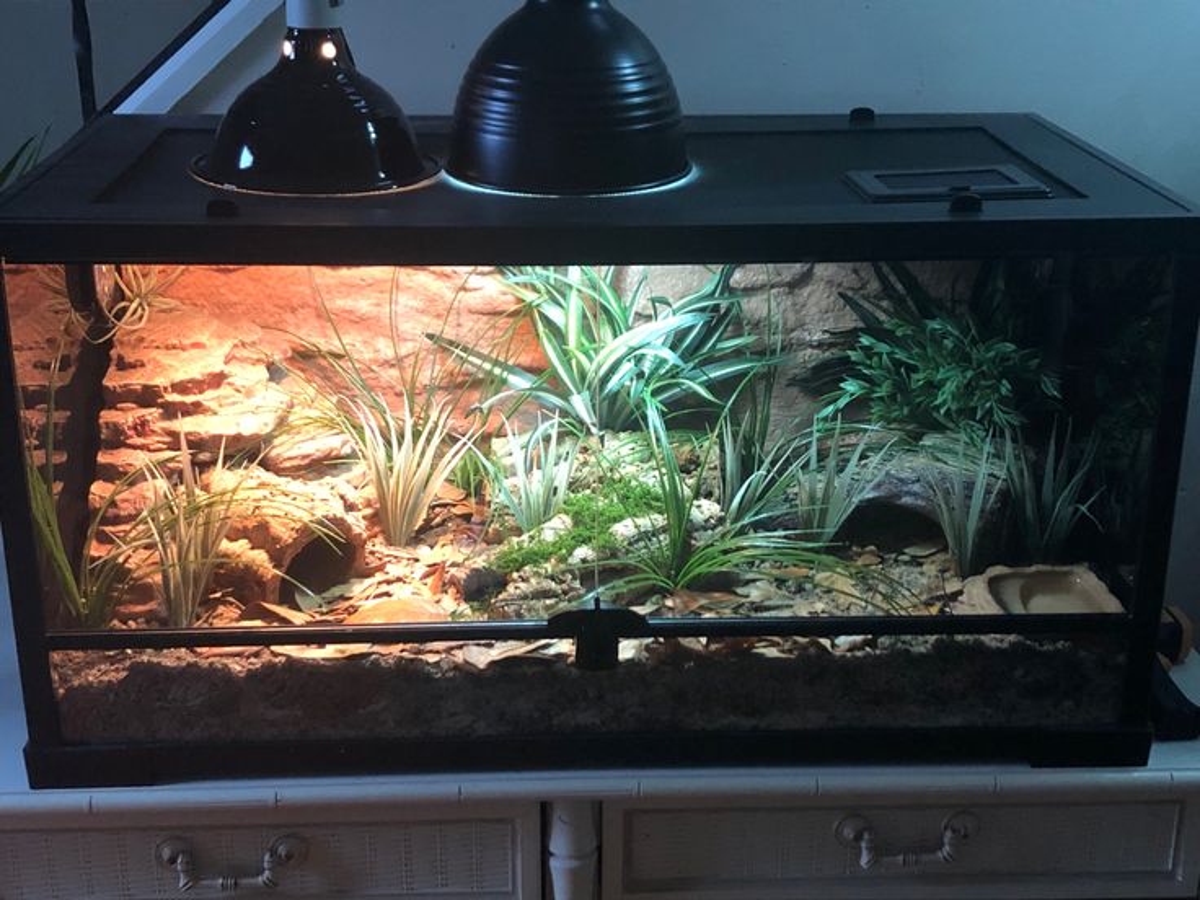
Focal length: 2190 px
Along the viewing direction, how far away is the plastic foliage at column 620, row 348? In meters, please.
I'd say 1.843 m.
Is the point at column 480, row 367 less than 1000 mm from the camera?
Nope.
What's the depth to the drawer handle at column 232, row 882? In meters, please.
Roughly 1.895 m from the viewpoint.
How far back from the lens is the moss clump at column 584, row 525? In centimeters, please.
That's 188.7 cm.
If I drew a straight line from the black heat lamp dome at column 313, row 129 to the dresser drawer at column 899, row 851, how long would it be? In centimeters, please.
Around 80.2 cm.
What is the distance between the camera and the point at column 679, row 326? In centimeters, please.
Looks like 182.4 cm.
